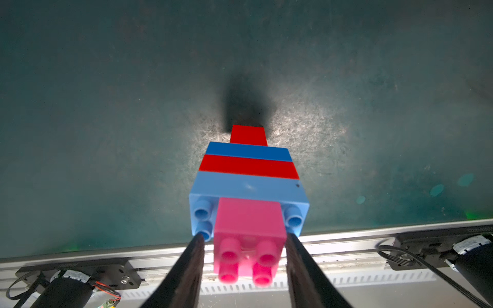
### Required end-effector translation to the pink brick @ (x=249, y=221)? Reply in plain English.
0.002 meters right, 0.025 meters up and 0.006 meters back to reach the pink brick @ (x=249, y=221).

